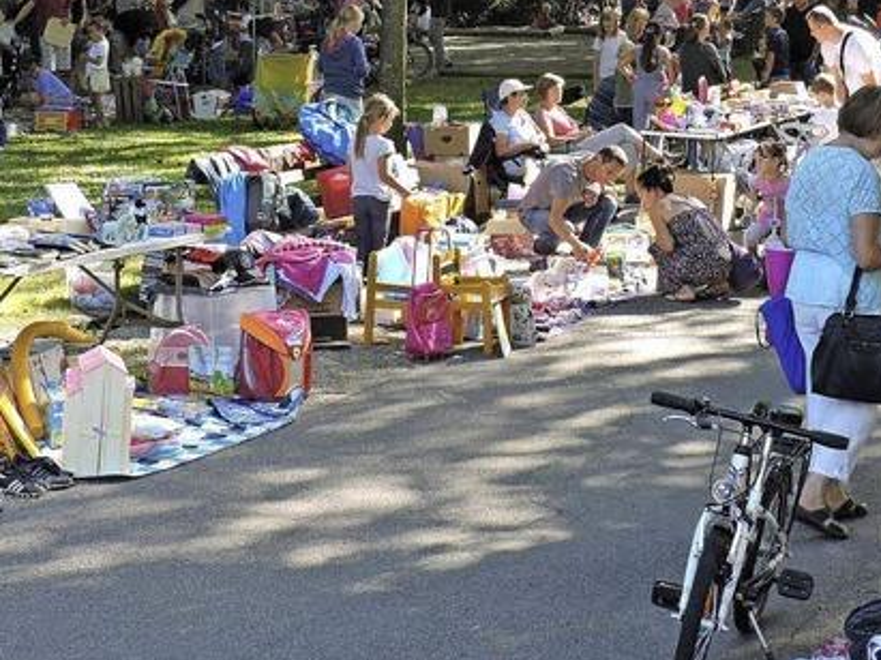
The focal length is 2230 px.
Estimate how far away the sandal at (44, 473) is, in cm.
993.0
